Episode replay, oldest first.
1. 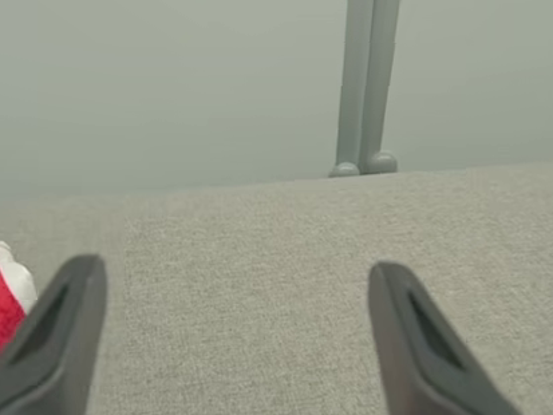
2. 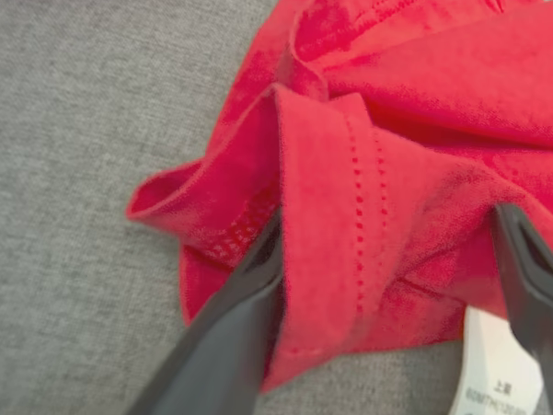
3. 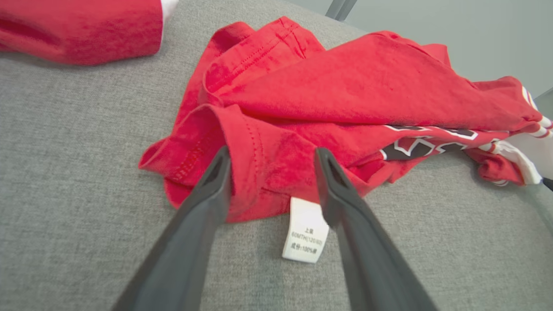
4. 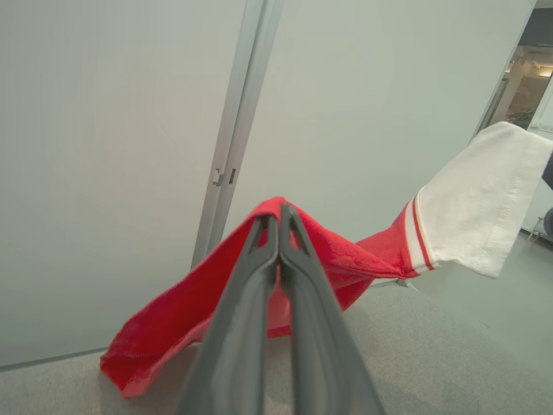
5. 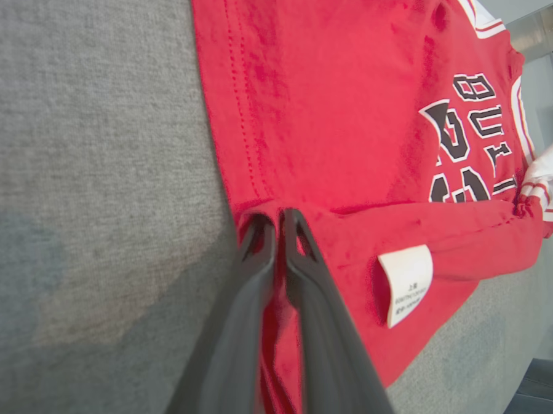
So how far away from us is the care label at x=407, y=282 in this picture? Approximately 12.8 centimeters.
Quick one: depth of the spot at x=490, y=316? 24.0 centimeters or so.
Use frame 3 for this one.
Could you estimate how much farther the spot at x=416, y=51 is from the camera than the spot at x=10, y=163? Depth difference is 7.4 centimeters.
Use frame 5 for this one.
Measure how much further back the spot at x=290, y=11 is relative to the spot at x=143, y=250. Approximately 3.8 centimeters.
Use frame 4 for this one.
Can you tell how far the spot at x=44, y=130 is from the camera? Roughly 35.8 centimeters from the viewpoint.
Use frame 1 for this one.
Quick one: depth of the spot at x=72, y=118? That's 70.7 centimeters.
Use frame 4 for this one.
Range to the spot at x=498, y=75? It's 96.4 centimeters away.
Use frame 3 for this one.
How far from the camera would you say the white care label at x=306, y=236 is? Close to 12.7 centimeters.
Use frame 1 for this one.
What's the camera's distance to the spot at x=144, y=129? 73.3 centimeters, roughly.
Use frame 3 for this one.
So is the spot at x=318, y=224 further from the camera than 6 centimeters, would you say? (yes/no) yes
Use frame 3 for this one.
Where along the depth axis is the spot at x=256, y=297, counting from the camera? The depth is 11.6 centimeters.
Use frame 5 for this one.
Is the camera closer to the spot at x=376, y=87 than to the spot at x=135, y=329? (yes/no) no
